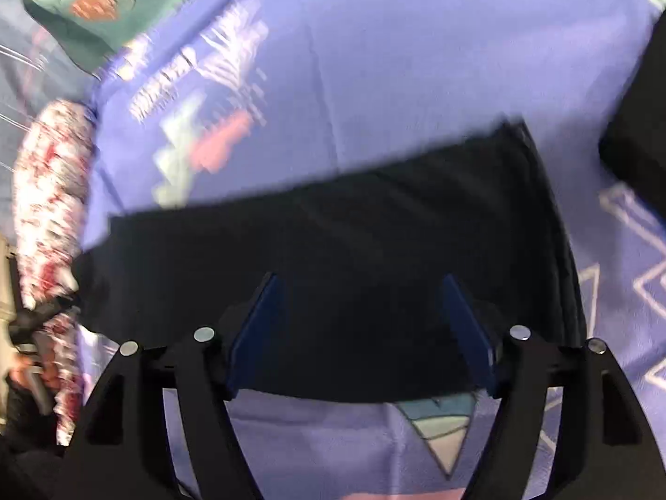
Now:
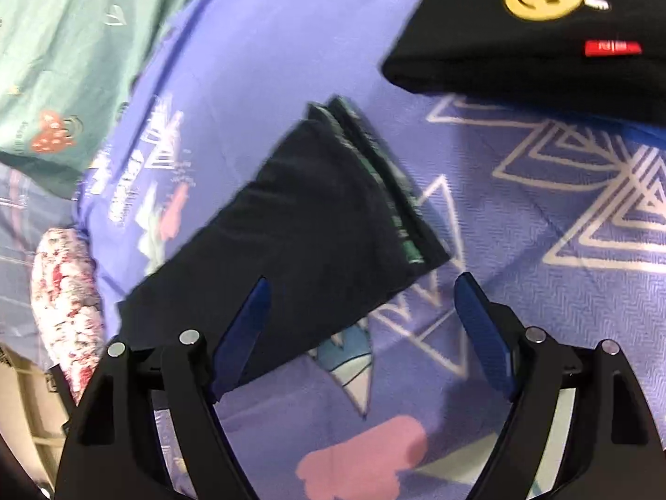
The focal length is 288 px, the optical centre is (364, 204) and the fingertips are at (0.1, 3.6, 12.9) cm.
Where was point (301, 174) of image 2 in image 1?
[463, 195]
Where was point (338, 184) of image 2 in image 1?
[506, 227]
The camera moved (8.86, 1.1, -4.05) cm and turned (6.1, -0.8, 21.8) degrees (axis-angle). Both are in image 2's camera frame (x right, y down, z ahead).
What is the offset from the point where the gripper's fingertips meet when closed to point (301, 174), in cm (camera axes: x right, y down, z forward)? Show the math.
Match in image 1: (463, 195)
Lens distortion: small
Corrected for the turn = (463, 195) rotated by (-6.1, 0.8, -21.8) degrees = (462, 188)
Parallax in x = 462 - 301 = 161 px
Pixels from centre = 462 - 364 = 98 px
Depth = (focal length * move right - pixels from centre * move ahead) / parallax = (288 * 8.86 - 98 * (-4.05)) / 161 = (2551.68 - (-396.9)) / 161 = 2948.58 / 161 = 18.3 cm
Right of the camera = (x - centre x) * depth / focal length = (301 - 364) * 18.3 / 288 = -4.0 cm
Down from the camera = (y - centre y) * depth / focal length = (174 - 204) * 18.3 / 288 = -1.9 cm
From the fingertips = (right, down, depth) - fingertips = (-4.0, -1.9, 18.3) - (0.1, 3.6, 12.9) = (-4.1, -5.5, 5.4) cm
Between the fingers? no
